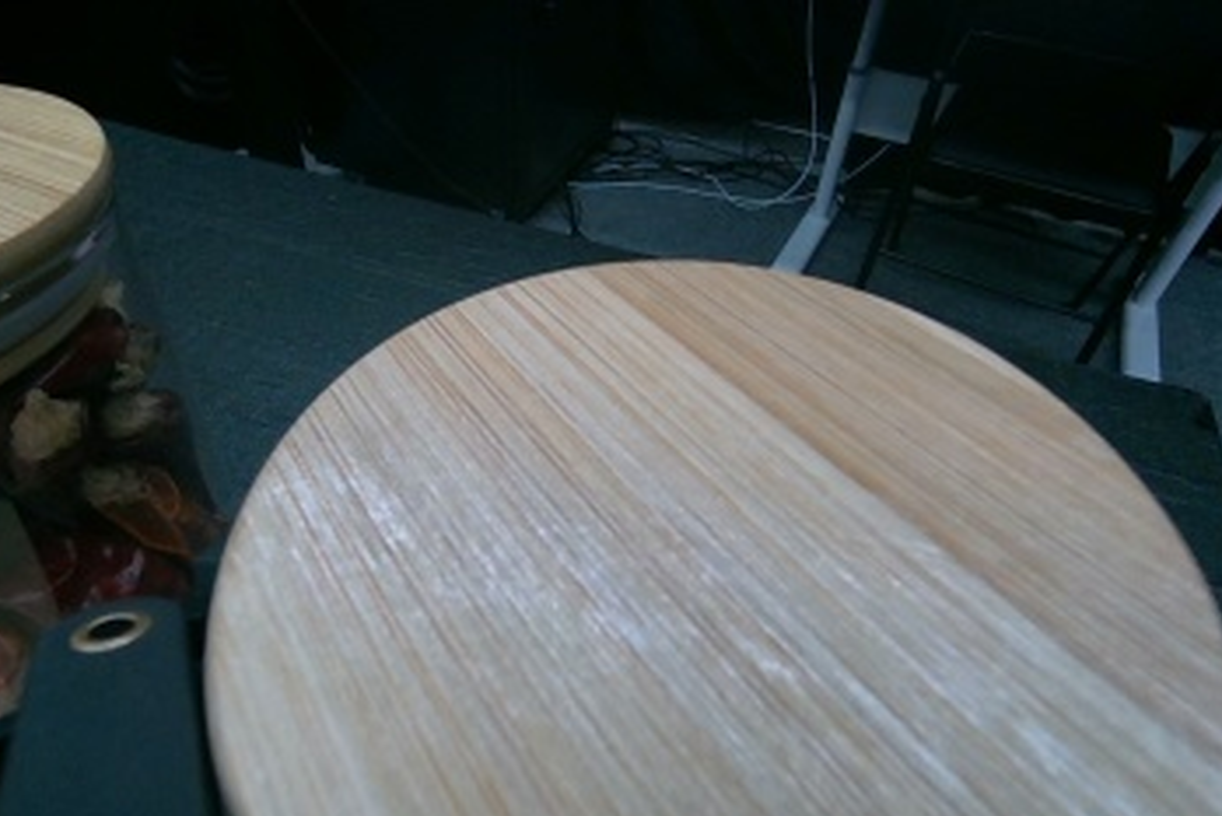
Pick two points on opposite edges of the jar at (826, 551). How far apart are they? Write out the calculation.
Real size ≈ 8.6 cm
Opposite edges: (229, 551), (1188, 551)
Size in pixels = 1188 - 229 = 959 px
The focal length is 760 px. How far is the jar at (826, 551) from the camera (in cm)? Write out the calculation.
Depth = focal length · real size / size in pixels = 760 · 8.6 / 959 = 6.8 cm
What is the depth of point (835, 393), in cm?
8.1
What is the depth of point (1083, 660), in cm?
6.0
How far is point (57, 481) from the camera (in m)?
0.10
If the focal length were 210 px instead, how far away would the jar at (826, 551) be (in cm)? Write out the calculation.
Depth = focal length · real size / size in pixels = 210 · 8.6 / 959 = 1.9 cm
